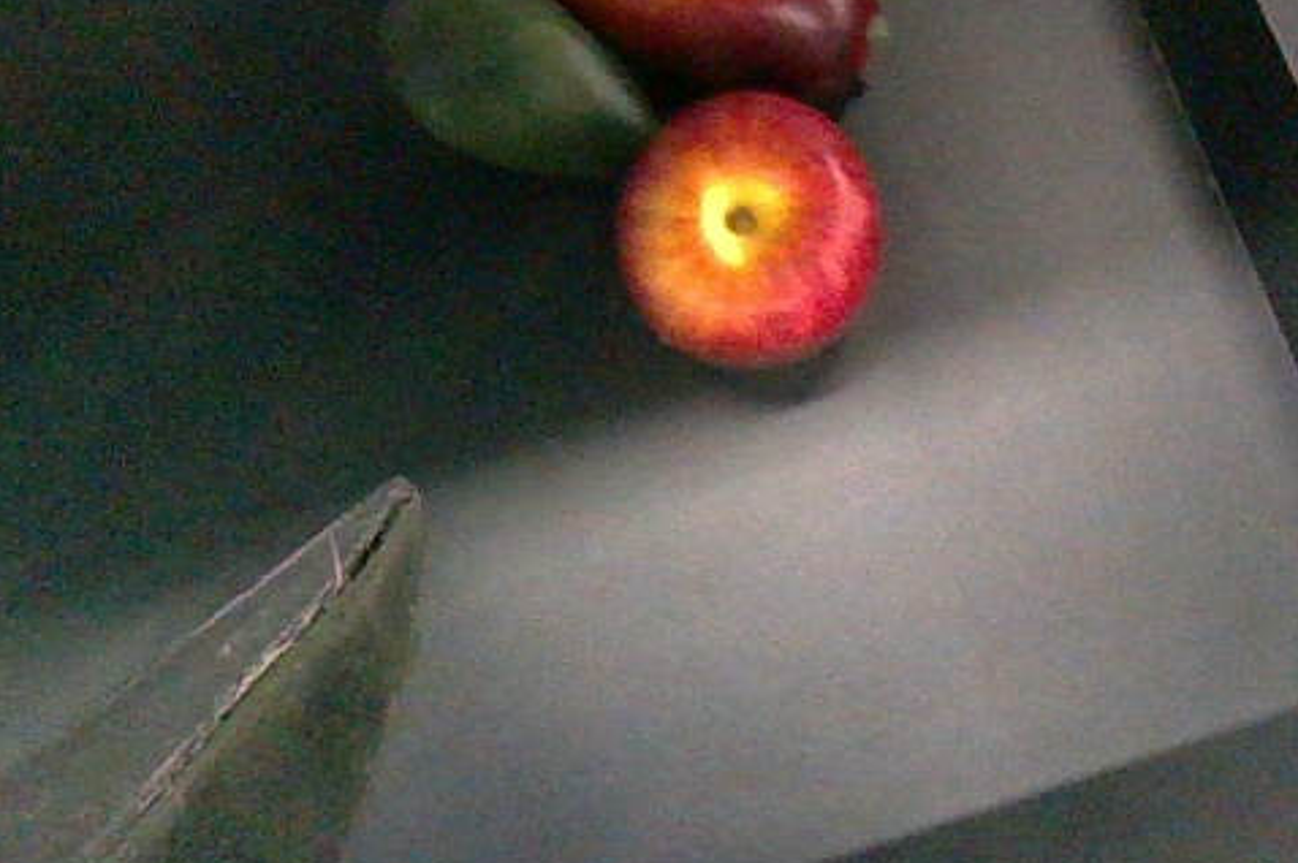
check: width of the apple located at (745, 215) < 4 cm? Reply YES or NO.
Answer: NO.
Give me the range from the camera to the apple located at (745, 215). Measure in cm. Leave out the unit.
Answer: 29.2
